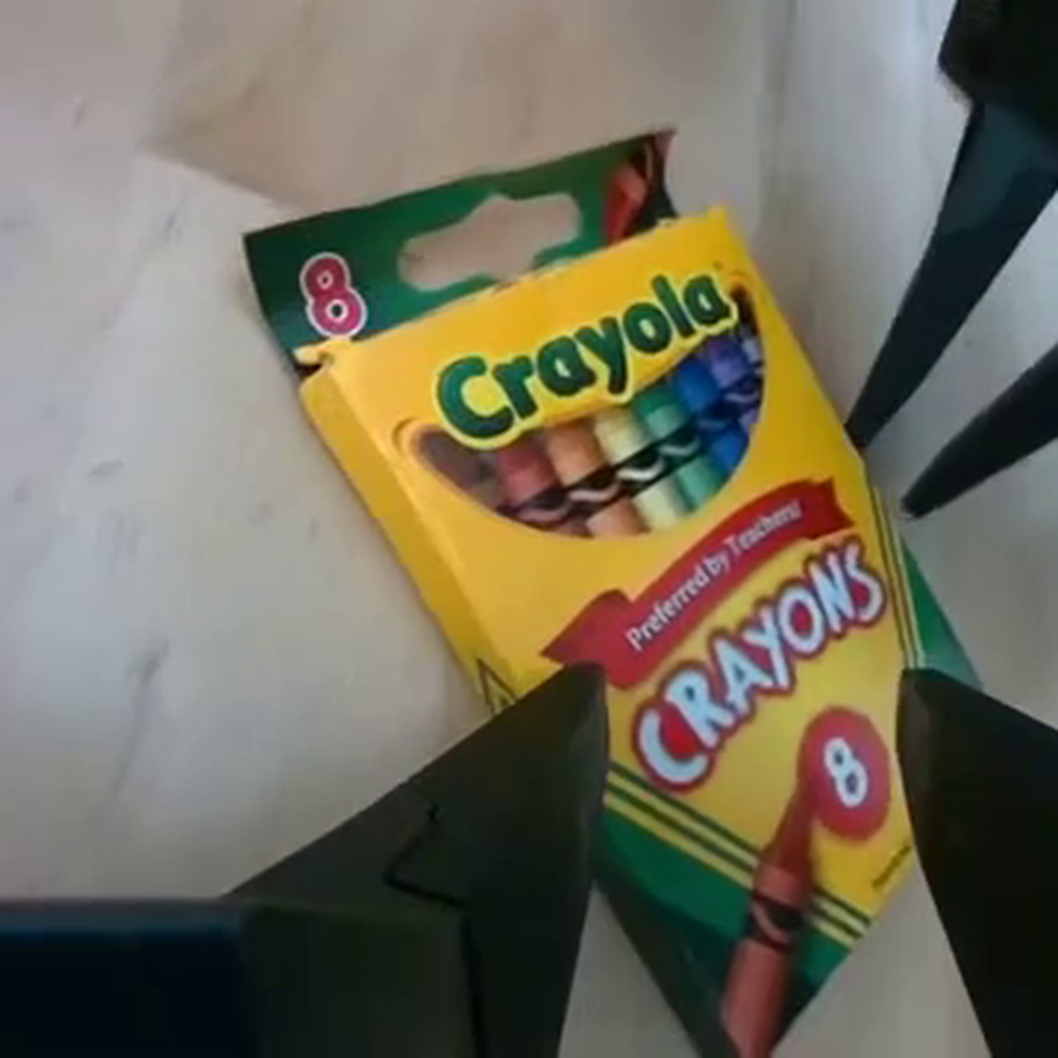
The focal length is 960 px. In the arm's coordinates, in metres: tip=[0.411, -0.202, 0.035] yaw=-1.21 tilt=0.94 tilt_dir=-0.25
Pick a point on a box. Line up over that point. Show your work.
Box: at (650, 559)
Going straight down, the gripper lands at: (678, 721)
Gap right in the picture ≈ -0.005 m
Gap up in the picture ≈ 0.020 m
Picture right, in the arm's axes = (cos(yaw), sin(yaw)) = (cos(-1.21), sin(-1.21)) = (0.353, -0.936)
Picture up, in the arm's axes = (-sin(yaw), cos(yaw)) = (0.936, 0.353)
Move = gap right * picture right + gap up * picture up = -0.005 * (0.353, -0.936) + 0.020 * (0.936, 0.353) = (0.017, 0.012) m
Goal = tip + move = (0.411, -0.202) + (0.017, 0.012) = (0.428, -0.190) m
Length of the move = sqrt(0.017^2 + 0.012^2) = 0.021 m
Lined up before the move (within 0.02 m)? 0.021 >= 0.02, so no
